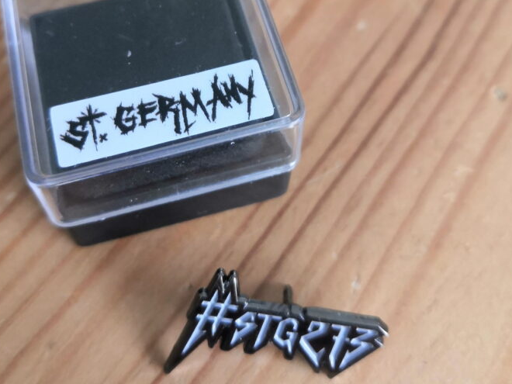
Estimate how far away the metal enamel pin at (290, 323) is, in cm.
10.3
